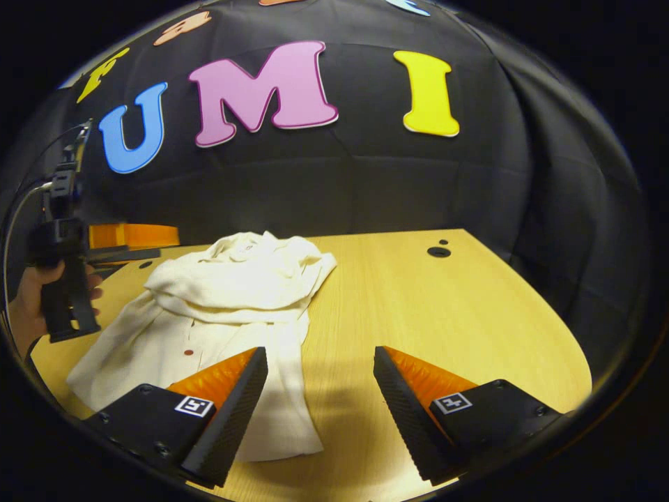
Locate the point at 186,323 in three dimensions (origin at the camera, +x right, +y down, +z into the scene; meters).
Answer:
(-0.230, 0.130, 0.276)

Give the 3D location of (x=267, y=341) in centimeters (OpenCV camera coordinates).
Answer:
(-8.0, 12.5, 24.3)

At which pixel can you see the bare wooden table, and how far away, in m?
(446,307), 0.294 m

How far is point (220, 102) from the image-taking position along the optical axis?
1.188ft

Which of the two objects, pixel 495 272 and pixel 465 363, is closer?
pixel 465 363

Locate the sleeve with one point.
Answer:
(237, 275)

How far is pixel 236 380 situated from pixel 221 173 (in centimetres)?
54.9

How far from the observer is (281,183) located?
51.1 cm

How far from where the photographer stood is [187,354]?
0.219 metres

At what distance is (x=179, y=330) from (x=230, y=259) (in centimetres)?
27.4

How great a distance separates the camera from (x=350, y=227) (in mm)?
595

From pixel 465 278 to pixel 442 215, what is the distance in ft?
0.891

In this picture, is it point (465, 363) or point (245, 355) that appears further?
point (465, 363)

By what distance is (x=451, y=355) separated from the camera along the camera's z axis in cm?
20.8

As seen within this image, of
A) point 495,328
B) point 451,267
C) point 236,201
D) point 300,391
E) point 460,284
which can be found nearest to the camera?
point 300,391

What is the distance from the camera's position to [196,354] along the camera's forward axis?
0.727 feet

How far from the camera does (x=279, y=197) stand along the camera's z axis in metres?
0.537

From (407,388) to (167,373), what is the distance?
279 millimetres

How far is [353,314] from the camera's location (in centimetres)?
29.9
